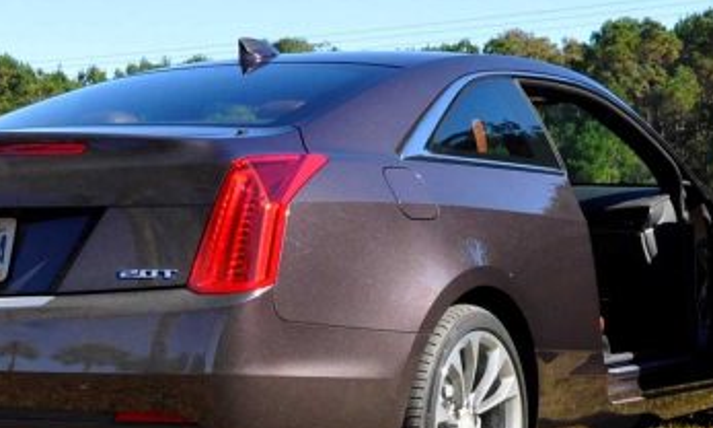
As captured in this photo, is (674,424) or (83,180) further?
(674,424)

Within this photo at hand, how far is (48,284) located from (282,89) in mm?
1090

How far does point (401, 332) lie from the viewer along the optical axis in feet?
13.9

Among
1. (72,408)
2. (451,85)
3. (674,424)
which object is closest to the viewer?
(72,408)

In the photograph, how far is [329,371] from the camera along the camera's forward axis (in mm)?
4035

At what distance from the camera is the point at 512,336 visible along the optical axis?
4875mm

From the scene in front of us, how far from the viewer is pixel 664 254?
6.09 metres

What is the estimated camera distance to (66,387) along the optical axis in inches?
153

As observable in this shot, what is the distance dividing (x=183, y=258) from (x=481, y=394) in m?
1.22

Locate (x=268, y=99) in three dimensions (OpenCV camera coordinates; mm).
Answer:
(-269, -346, 4601)

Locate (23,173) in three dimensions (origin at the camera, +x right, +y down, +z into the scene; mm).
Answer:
(-900, -108, 4096)

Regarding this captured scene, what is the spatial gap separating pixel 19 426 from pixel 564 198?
6.98ft

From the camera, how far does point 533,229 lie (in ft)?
16.2

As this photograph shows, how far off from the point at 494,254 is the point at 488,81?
2.50ft

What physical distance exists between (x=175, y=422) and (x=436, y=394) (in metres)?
0.87

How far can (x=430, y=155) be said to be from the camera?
4617mm

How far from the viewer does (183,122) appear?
4520 mm

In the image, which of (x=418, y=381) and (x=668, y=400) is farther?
(x=668, y=400)

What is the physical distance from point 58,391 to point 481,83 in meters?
1.94

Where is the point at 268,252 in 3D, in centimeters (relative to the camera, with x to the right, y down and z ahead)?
(-23, 10, 390)

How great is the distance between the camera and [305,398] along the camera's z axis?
13.1ft

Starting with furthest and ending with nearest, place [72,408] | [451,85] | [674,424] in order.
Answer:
[674,424]
[451,85]
[72,408]
